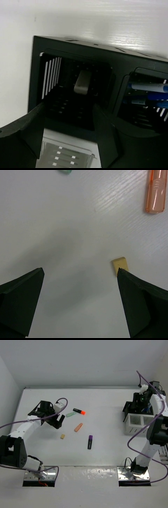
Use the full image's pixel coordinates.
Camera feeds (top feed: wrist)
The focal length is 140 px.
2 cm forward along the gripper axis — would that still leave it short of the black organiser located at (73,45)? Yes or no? yes
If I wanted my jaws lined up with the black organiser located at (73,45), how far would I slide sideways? 0.4 cm to the right
